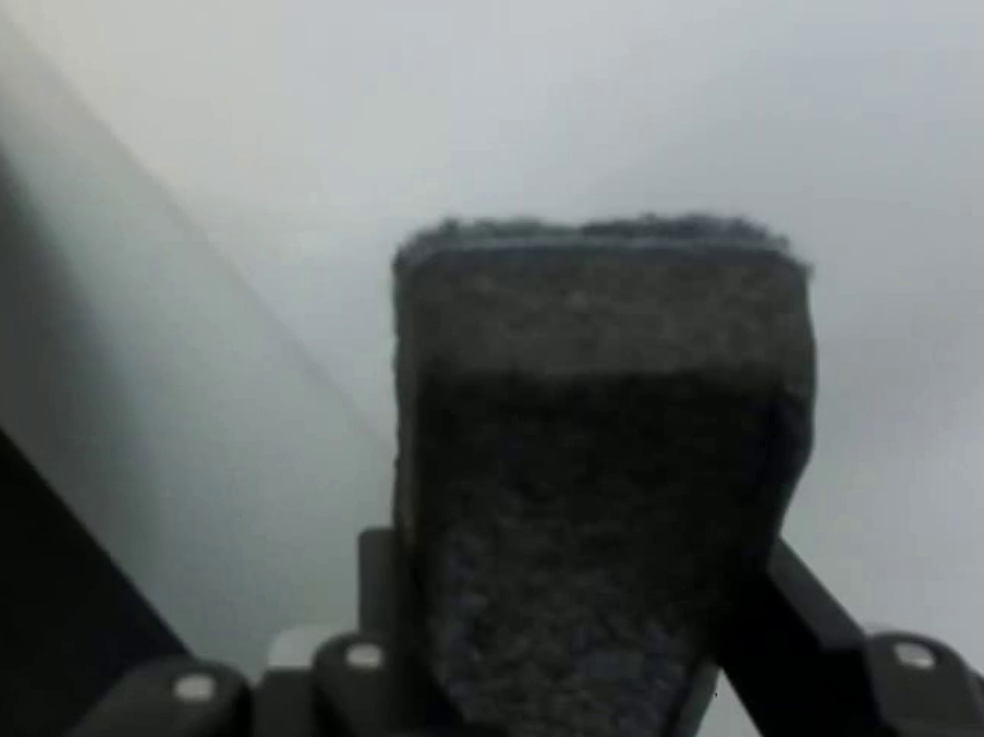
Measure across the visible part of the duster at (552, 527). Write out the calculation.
Physical size ≈ 4.8 cm
Edges: (396, 528), (781, 526)
Size in the image = √((781 - 396)² + (528 - 526)²) = 385 px
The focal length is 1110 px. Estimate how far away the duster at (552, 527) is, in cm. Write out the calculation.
Depth = focal length · physical size / size in the image = 1110 · 4.8 / 385 = 13.8 cm
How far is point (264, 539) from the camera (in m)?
0.750
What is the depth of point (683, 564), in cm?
14.2
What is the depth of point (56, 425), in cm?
107.3
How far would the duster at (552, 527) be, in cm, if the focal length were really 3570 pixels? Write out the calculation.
Depth = focal length · physical size / size in the image = 3570 · 4.8 / 385 = 44.5 cm
